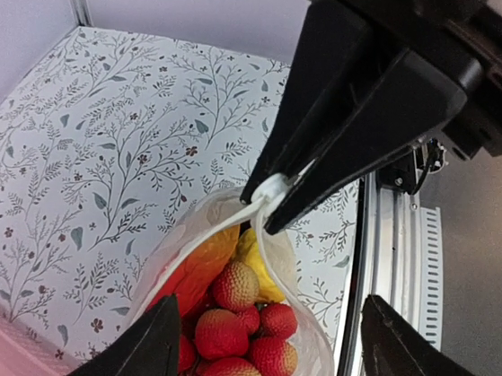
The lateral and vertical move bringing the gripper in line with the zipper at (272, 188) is 0 centimetres to the right and 3 centimetres up.
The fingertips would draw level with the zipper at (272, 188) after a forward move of 3 centimetres.
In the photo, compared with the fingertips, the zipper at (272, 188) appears higher.
